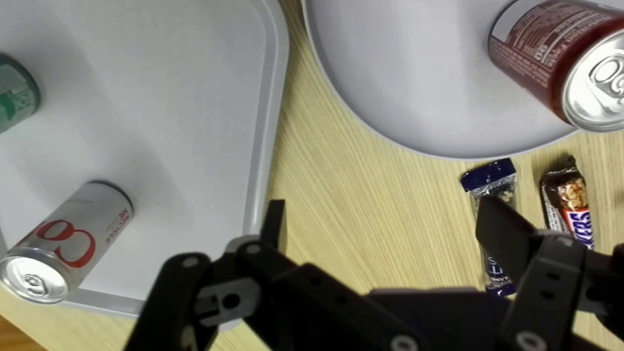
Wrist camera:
Question: how far between the point at (589, 76) and the point at (211, 133)
[1] 11 cm [2] 27 cm [3] 7 cm [4] 17 cm
Answer: 2

Question: Say the depth of the point at (205, 48).
[1] 65 cm [2] 100 cm [3] 43 cm [4] 28 cm
Answer: 4

Question: Depth to the point at (387, 279), please.
[1] 40 cm [2] 57 cm
Answer: 1

Question: How far does the point at (161, 189) lie from the point of view of this shot?
[1] 35 cm [2] 57 cm [3] 22 cm [4] 13 cm
Answer: 1

